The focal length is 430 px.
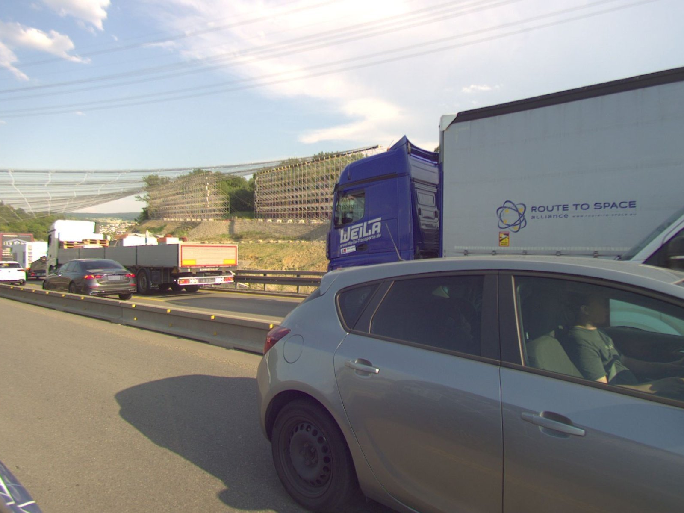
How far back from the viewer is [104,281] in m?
13.4

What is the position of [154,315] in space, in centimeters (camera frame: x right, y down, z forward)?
(-381, 117, 856)

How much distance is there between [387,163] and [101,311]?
7672 mm

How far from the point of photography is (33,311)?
12337 millimetres

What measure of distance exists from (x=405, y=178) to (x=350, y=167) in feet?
5.07

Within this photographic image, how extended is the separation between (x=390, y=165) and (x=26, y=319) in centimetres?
974

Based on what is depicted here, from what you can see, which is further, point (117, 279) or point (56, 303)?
point (117, 279)

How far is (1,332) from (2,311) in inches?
186

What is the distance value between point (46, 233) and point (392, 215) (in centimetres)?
2496

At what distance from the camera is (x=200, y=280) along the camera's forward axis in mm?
15780

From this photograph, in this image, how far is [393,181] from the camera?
894 centimetres

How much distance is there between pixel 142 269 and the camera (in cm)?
1699

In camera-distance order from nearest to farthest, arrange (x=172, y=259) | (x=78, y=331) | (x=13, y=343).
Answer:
(x=13, y=343) → (x=78, y=331) → (x=172, y=259)

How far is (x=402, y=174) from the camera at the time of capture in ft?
28.8

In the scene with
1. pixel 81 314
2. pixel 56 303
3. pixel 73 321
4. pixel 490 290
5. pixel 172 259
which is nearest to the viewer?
pixel 490 290

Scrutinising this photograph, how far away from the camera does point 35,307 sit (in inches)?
527

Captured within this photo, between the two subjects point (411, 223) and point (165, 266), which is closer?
point (411, 223)

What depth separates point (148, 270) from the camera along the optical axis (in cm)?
1700

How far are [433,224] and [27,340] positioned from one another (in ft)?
27.5

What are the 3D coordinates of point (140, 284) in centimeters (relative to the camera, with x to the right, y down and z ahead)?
(-674, 91, 1416)

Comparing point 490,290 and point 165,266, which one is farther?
point 165,266

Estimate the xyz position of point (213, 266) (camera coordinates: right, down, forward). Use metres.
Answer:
(-4.88, 0.35, 16.17)

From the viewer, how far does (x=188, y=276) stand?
18.1 metres
